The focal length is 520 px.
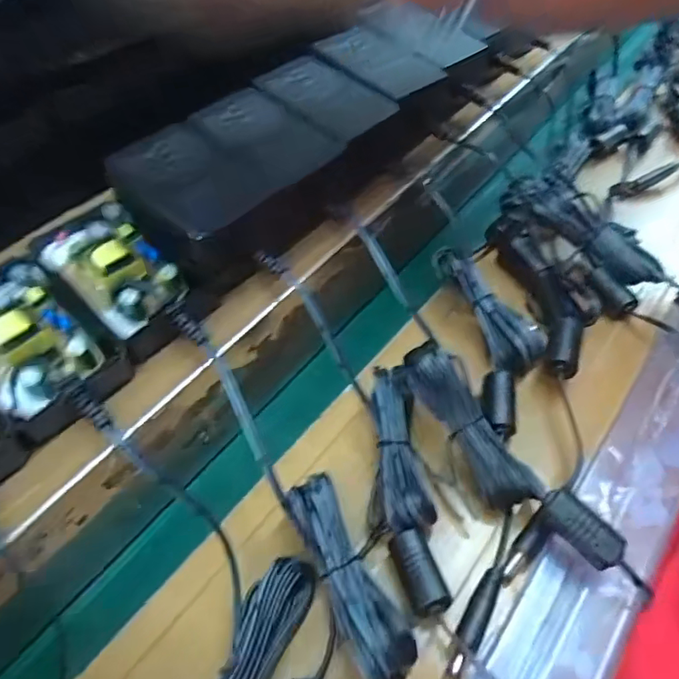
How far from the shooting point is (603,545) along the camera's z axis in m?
0.177

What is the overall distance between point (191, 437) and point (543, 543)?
0.141 metres

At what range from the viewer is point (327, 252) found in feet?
0.776

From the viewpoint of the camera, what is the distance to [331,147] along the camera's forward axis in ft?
0.784

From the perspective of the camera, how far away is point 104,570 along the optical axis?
0.648 ft

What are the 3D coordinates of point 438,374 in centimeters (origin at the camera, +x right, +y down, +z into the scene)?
(4.1, 1.5, 21.8)

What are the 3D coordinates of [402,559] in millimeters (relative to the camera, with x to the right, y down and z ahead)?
(23, 79, 188)

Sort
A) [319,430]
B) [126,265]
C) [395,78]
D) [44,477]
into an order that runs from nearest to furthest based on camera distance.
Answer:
[44,477], [126,265], [319,430], [395,78]

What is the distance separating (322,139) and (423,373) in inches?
4.65

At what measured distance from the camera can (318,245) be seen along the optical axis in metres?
0.239

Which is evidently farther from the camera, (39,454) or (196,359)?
(196,359)

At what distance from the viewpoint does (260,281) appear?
22.7 centimetres

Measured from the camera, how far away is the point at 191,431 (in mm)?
210

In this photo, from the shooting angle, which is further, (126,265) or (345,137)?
(345,137)

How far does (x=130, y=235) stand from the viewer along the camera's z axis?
21.7 centimetres

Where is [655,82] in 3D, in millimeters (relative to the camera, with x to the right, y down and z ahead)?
(236, -192, 391)

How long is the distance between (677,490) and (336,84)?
24.0cm

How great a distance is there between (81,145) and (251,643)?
0.778ft

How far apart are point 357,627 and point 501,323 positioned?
14.6cm

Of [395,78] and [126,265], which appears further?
[395,78]

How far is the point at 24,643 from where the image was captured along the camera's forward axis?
0.184m

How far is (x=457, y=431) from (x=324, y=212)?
0.118 m

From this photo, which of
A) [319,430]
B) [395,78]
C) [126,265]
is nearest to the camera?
[126,265]
